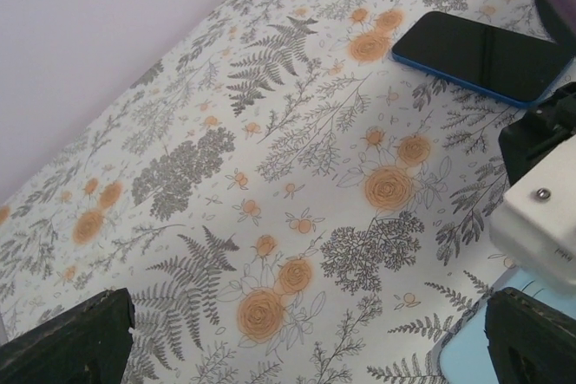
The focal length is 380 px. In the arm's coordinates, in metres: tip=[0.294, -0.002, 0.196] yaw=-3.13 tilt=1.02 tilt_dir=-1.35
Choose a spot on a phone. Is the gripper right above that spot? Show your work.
Phone: at (506, 64)
Spot straight below the gripper: (404, 369)
Gap right in the image ≈ 0.123 m
Gap up in the image ≈ 0.233 m
Image right, in the arm's axes = (cos(yaw), sin(yaw)) = (cos(-3.13), sin(-3.13)) = (-1.000, -0.012)
Image up, in the arm's axes = (-sin(yaw), cos(yaw)) = (0.012, -1.000)
Move = gap right * image right + gap up * image up = 0.123 * (-1.000, -0.012) + 0.233 * (0.012, -1.000) = (-0.120, -0.234) m
New position = tip + move = (0.294, -0.002) + (-0.120, -0.234) = (0.174, -0.236) m
Distance to move = sqrt((-0.120)^2 + (-0.234)^2) = 0.263 m
Lined up (within 0.02 m)? 0.263 >= 0.02, so no
